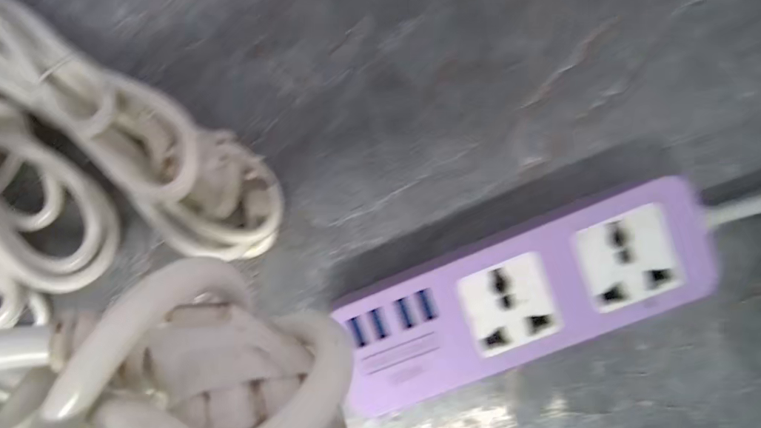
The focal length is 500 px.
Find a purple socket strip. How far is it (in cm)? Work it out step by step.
Location: (599, 266)
Edge pixels: (500, 237), (543, 356)
Apparent size = √((543 − 500)² + (356 − 237)²) = 127 px
Real size ≈ 5.1 cm
Depth = focal length × real size ÷ apparent size = 500 × 5.1 ÷ 127 = 20.1 cm
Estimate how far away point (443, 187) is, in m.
0.238
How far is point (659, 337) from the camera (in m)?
0.236
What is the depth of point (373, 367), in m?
0.222
